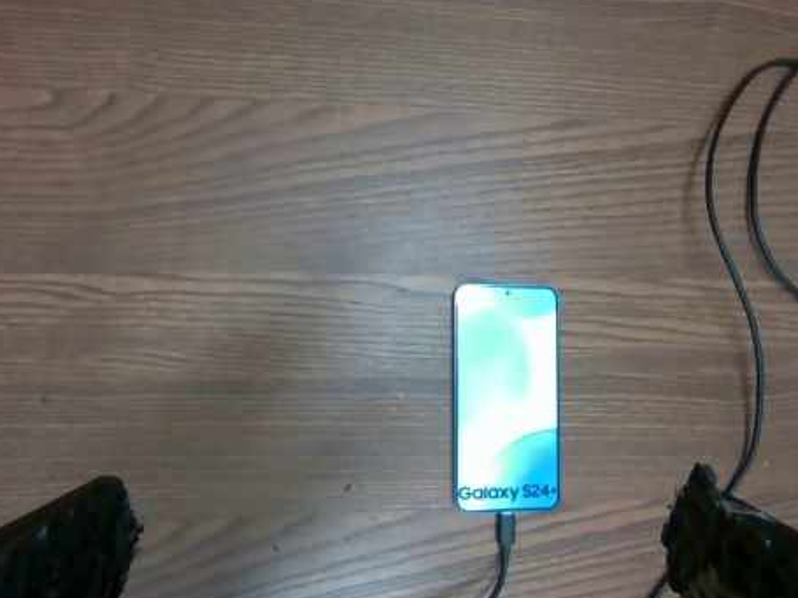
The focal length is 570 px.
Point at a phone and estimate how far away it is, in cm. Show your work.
Position in the image: (504, 397)
Endpoints: (505, 284), (508, 510)
Size in pixels = sqrt((508 - 505)^2 + (510 - 284)^2) = 226 px
Physical size: about 15.7 cm
Depth = focal length * physical size / size in pixels = 570 * 15.7 / 226 = 39.6 cm
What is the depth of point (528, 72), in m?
0.421
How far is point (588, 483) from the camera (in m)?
0.413
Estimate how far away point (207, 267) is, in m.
0.382
